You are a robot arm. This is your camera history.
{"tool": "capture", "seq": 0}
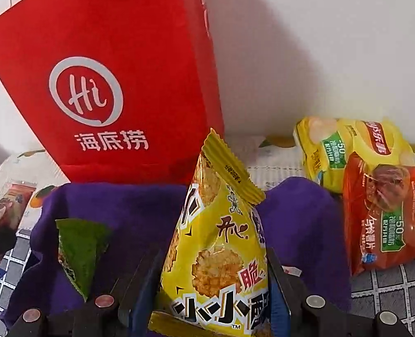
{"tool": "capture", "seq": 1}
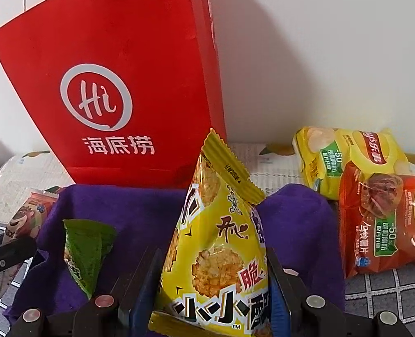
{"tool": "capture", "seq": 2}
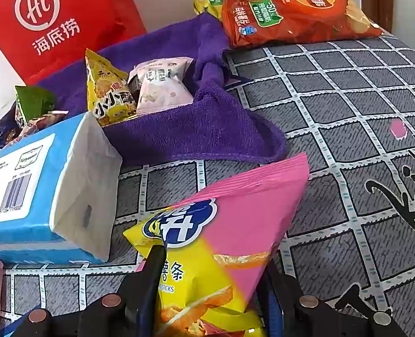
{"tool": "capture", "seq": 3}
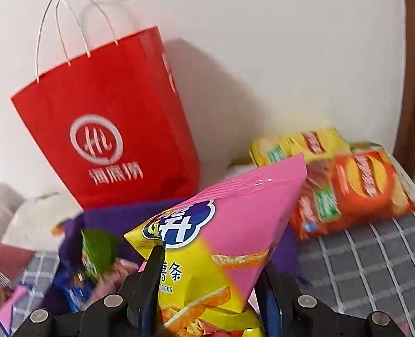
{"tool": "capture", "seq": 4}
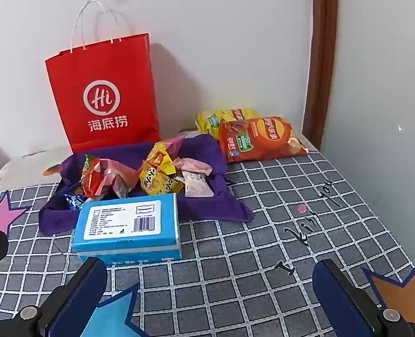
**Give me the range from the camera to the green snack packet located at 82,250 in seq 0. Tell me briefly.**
About 227 millimetres.

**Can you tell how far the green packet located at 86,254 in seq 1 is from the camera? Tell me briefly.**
Roughly 235 millimetres from the viewpoint.

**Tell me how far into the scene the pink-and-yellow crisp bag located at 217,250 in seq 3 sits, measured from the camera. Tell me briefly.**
Its depth is about 83 millimetres.

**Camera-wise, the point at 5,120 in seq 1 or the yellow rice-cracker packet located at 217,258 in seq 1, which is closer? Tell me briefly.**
The yellow rice-cracker packet located at 217,258 in seq 1, by the look of it.

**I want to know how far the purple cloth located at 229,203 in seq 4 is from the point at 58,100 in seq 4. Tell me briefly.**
It's about 431 millimetres.

